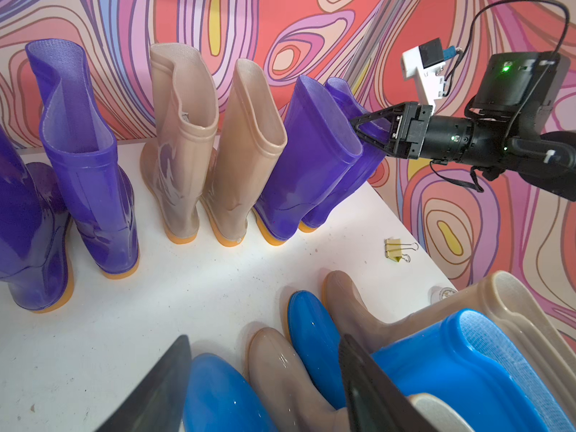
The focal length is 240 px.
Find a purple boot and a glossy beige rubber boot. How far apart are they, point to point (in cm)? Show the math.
Purple boot: pixel (65, 62), depth: about 22.6 cm
Glossy beige rubber boot: pixel (175, 156), depth: about 28.4 cm
Difference across the image: about 10.9 cm
Depth difference = 28.4 - 22.6 = 5.8 cm
Straight-line distance = sqrt(difference across the image^2 + depth difference^2) = sqrt(10.9^2 + 5.8^2) = 12.3 cm
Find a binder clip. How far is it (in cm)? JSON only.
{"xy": [394, 246], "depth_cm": 61.2}
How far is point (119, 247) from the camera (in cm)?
32.4
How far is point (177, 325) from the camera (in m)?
0.378
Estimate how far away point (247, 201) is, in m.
0.356
